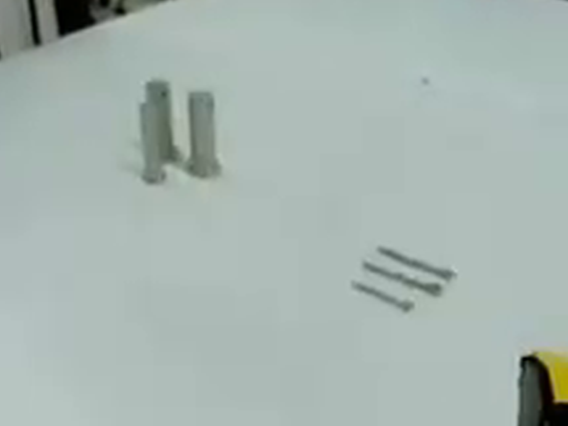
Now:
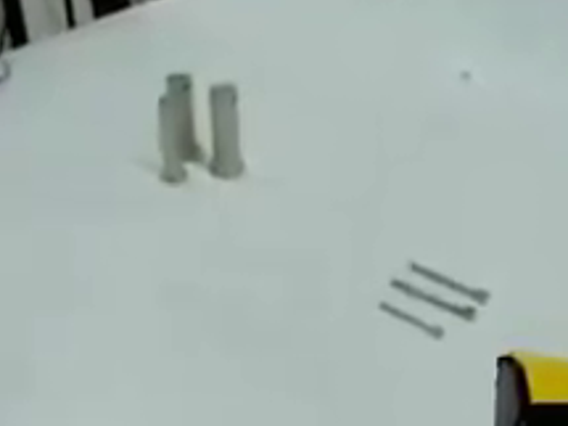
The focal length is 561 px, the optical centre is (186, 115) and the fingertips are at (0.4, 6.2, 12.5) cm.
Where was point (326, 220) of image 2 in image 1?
[299, 213]
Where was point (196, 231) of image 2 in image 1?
[175, 227]
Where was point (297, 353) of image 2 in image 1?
[278, 331]
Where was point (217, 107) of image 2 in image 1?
[195, 112]
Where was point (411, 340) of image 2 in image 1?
[383, 315]
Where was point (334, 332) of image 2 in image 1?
[310, 317]
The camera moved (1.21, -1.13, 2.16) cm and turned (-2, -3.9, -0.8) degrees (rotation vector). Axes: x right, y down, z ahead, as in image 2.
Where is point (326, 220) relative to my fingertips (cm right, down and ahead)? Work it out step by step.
In image 1: (299, 213)
Lens distortion: small
Without the rotation = (299, 213) rotated by (2, 3.9, 0.8) degrees = (337, 196)
Shift in y = 196 - 220 = -24 px
Pixels from centre = 196 - 115 = 81 px
Depth = (focal length * move down - pixels from centre * move ahead) / shift = (561 * (-1.13) - 81 * 2.16) / (-24) = (-633.93 - 174.96) / (-24) = -808.89 / (-24) = 33.7 cm
Right of the camera: about 8.7 cm
Down from the camera: about 6.6 cm
From the fingertips = (right, down, depth) - fingertips = (8.7, 6.6, 33.7) - (0.4, 6.2, 12.5) = (8.3, 0.4, 21.2) cm
Between the fingers? no
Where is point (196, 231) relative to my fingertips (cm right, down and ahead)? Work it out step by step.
In image 1: (175, 227)
Lens distortion: small
Without the rotation = (175, 227) rotated by (2, 3.9, 0.8) degrees = (212, 207)
Shift in y = 207 - 231 = -24 px
Pixels from centre = 207 - 115 = 92 px
Depth = (focal length * move down - pixels from centre * move ahead) / shift = (561 * (-1.13) - 92 * 2.16) / (-24) = (-633.93 - 198.72) / (-24) = -832.65 / (-24) = 34.7 cm
Right of the camera = (x - centre x) * depth / focal length = (196 - 186) * 34.7 / 561 = 0.6 cm
Down from the camera = (y - centre y) * depth / focal length = (231 - 115) * 34.7 / 561 = 7.2 cm
From the fingertips = (right, down, depth) - fingertips = (0.6, 7.2, 34.7) - (0.4, 6.2, 12.5) = (0.2, 1.0, 22.2) cm
Between the fingers? no
